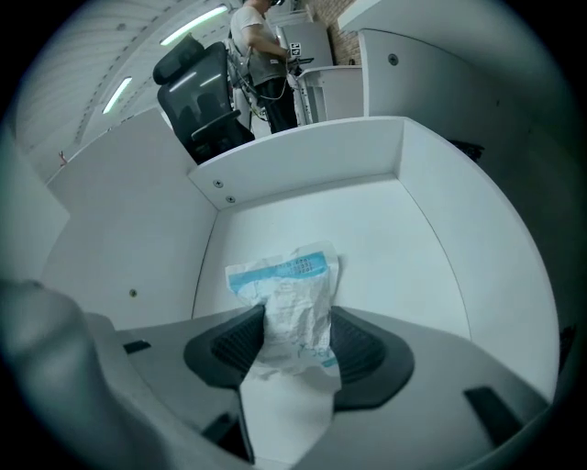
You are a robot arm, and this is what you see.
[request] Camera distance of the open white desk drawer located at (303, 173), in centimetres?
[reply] 18.9 cm
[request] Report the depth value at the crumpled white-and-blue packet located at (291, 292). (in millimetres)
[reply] 96 mm
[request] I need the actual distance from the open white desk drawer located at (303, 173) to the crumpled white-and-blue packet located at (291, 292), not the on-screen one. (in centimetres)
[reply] 16.2 cm
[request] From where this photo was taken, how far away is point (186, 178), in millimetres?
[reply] 160 mm
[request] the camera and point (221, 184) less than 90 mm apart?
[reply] no
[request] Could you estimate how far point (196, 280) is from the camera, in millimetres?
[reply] 173 mm
